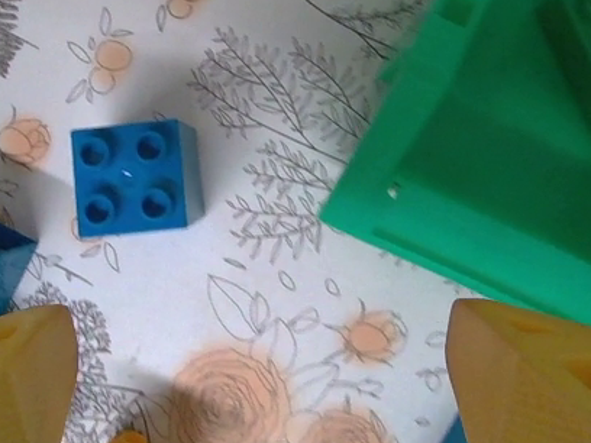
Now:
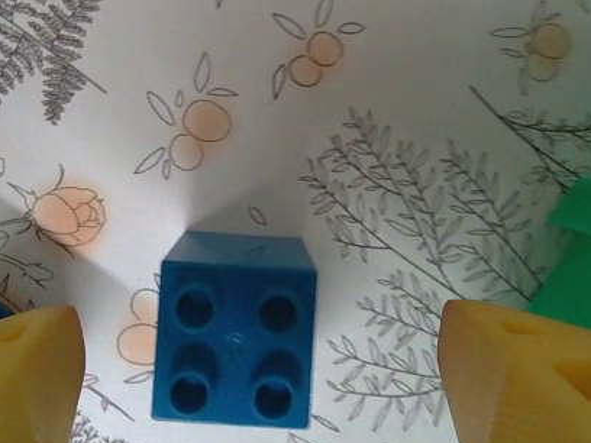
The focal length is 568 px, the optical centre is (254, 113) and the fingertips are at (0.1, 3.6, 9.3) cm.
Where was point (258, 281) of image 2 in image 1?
[134, 131]
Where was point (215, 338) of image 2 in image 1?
[111, 172]
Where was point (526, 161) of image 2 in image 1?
[353, 44]
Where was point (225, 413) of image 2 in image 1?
[127, 223]
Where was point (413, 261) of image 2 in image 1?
[280, 131]
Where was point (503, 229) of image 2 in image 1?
[344, 96]
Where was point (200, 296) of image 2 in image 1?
[96, 145]
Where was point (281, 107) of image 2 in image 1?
[166, 36]
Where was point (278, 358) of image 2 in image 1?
[158, 181]
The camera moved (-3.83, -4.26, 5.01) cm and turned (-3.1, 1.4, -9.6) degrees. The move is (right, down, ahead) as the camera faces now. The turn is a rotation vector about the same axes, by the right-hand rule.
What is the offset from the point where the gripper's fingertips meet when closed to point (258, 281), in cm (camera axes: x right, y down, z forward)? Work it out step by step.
Same point in image 1: (134, 131)
Lens distortion: small
With the camera's turn undone = (134, 131) rotated by (3.1, -1.4, 9.6) degrees = (121, 79)
Parallax in y = 79 − 281 = -202 px
Pixels from centre = 79 − 113 = -34 px
Depth = (focal length × move down − pixels from centre × move ahead) / parallax = (568 × (-4.26) − (-34) × 5.01) / (-202) = (-2419.68 − (-170.34)) / (-202) = -2249.34 / (-202) = 11.1 cm
Right of the camera = (x − centre x) × depth / focal length = (258 − 254) × 11.1 / 568 = 0.1 cm
Down from the camera = (y − centre y) × depth / focal length = (281 − 113) × 11.1 / 568 = 3.3 cm
From the fingertips = (right, down, depth) − fingertips = (0.1, 3.3, 11.1) − (0.1, 3.6, 9.3) = (0.0, -0.3, 1.8) cm
Is that point where the fingertips would close? no
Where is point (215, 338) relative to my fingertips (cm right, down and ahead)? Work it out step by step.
Same point in image 1: (111, 172)
Lens distortion: small
With the camera's turn undone = (111, 172) rotated by (3.1, -1.4, 9.6) degrees = (91, 116)
Parallax in y = 116 − 338 = -222 px
Pixels from centre = 116 − 113 = 3 px
Depth = (focal length × move down − pixels from centre × move ahead) / parallax = (568 × (-4.26) − 3 × 5.01) / (-222) = (-2419.68 − 15.03) / (-222) = -2434.71 / (-222) = 11.0 cm
Right of the camera = (x − centre x) × depth / focal length = (215 − 254) × 11.0 / 568 = -0.8 cm
Down from the camera = (y − centre y) × depth / focal length = (338 − 113) × 11.0 / 568 = 4.4 cm
From the fingertips = (right, down, depth) − fingertips = (-0.8, 4.4, 11.0) − (0.1, 3.6, 9.3) = (-0.9, 0.8, 1.7) cm
Is that point where the fingertips would close? maybe
